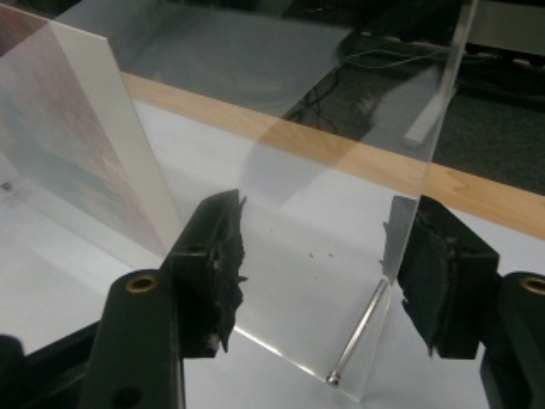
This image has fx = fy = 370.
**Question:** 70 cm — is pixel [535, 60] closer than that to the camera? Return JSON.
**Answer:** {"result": false}

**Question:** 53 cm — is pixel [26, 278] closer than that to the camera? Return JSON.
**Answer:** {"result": true}

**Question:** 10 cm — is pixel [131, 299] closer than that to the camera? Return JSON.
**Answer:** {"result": true}

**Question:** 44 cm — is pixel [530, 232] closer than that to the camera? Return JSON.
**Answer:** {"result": true}

